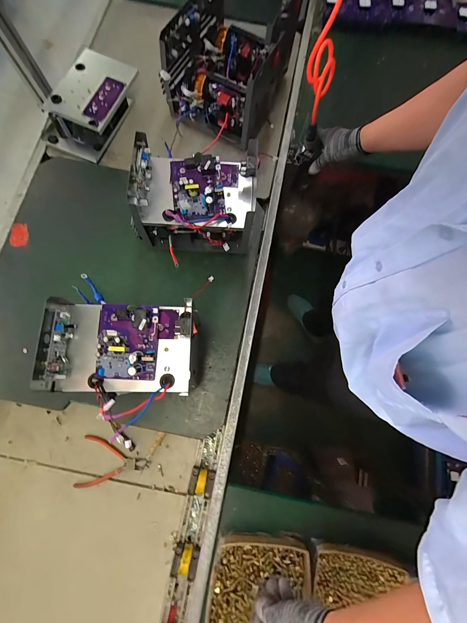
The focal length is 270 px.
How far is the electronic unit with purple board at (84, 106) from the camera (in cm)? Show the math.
Opposite edges: (114, 59), (62, 153)
Real size parallel to the image plane ≈ 27.3 cm
Apparent size = √((114 − 62)² + (153 − 59)²) = 107 px
Depth = focal length × real size / apparent size = 270 × 27.3 / 107 = 68.9 cm
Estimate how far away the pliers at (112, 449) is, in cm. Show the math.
Opposite edges: (93, 434), (81, 488)
Real size parallel to the image plane ≈ 12.7 cm
Apparent size = √((93 − 81)² + (488 − 434)²) = 55 px
Depth = focal length × real size / apparent size = 270 × 12.7 / 55 = 62.3 cm
